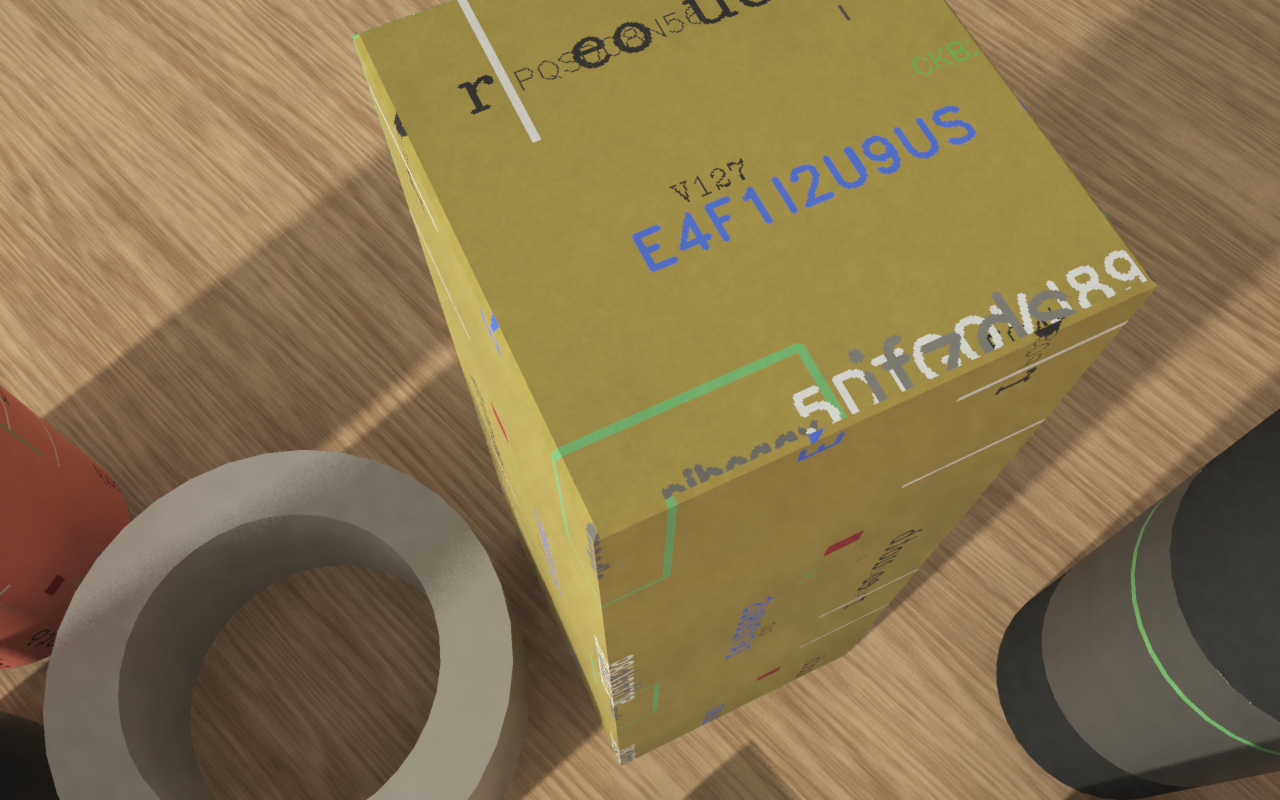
> Estimate the true distance between the box located at (738, 310) and pixel (42, 669). No need to be exact.
From the box located at (738, 310) to pixel (42, 669) it is 28 cm.
> Tell me how far into the scene the box located at (738, 310) sits, measured from the camera. No need to be exact.
The range from the camera to the box located at (738, 310) is 13 cm.
> 20 cm — is pixel (938, 746) closer than that to the camera?
No
